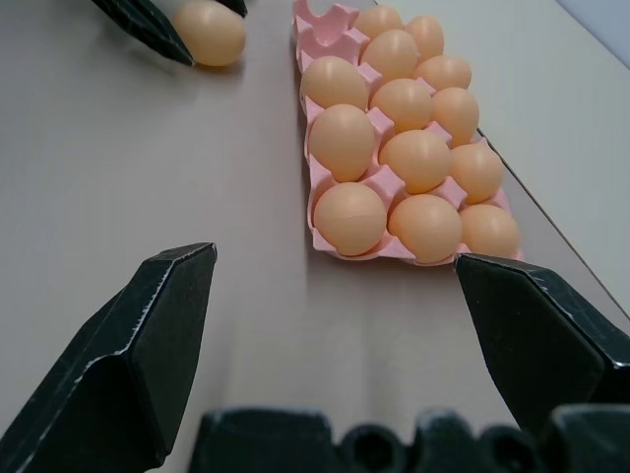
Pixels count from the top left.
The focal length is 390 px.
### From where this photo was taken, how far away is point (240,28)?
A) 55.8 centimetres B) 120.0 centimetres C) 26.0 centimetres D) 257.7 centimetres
C)

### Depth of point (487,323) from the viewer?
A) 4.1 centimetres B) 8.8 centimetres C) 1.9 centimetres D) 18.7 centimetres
B)

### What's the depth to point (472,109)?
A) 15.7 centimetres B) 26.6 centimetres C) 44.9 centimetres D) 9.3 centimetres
B)

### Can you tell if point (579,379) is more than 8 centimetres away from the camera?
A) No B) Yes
A)

